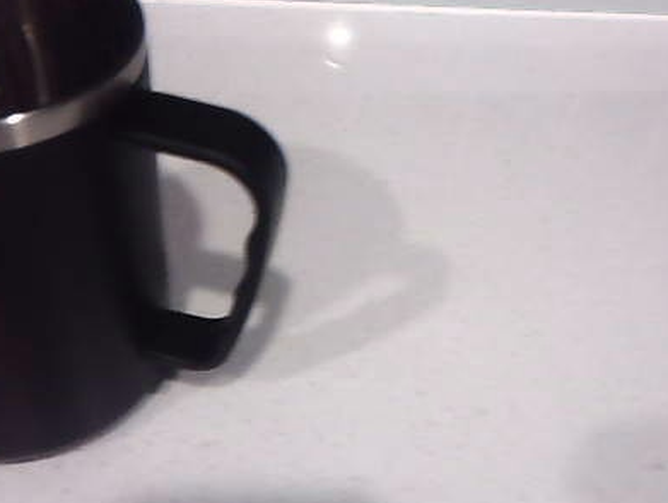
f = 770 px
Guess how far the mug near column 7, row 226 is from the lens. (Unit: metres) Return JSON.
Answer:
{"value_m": 0.163}
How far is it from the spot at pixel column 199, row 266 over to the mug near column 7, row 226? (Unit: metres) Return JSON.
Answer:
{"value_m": 0.118}
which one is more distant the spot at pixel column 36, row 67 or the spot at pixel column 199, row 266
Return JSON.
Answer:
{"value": "spot at pixel column 199, row 266"}
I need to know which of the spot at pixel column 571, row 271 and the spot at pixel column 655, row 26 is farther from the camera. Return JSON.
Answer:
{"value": "spot at pixel column 655, row 26"}
